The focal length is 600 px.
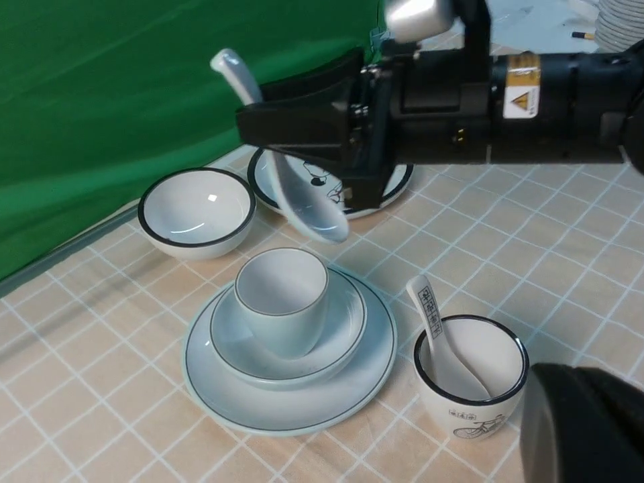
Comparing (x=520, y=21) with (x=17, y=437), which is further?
(x=520, y=21)

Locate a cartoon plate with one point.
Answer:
(396,188)

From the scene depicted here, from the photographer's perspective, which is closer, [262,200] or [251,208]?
[251,208]

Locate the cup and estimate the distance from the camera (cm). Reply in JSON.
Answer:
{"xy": [281, 296], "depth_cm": 48.8}

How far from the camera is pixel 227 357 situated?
0.476m

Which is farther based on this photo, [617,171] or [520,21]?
[520,21]

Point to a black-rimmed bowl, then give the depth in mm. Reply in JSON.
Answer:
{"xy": [198, 211], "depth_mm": 630}

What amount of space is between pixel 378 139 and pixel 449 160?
0.154ft

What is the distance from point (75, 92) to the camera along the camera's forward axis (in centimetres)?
60.7

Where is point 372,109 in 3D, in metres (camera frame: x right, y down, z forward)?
(0.026, -0.068, 0.311)

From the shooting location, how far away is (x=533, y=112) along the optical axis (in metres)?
0.293

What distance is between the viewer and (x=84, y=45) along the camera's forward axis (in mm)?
594

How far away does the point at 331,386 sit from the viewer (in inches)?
19.01

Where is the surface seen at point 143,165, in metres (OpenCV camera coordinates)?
(-0.201, -0.086, 0.692)

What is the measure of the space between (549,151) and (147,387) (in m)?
0.369

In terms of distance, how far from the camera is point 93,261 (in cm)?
62.8

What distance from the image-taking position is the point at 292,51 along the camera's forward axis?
30.66 inches

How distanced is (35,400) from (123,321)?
9.6 centimetres

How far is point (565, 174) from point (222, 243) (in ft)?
1.287

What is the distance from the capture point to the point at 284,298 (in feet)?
1.602
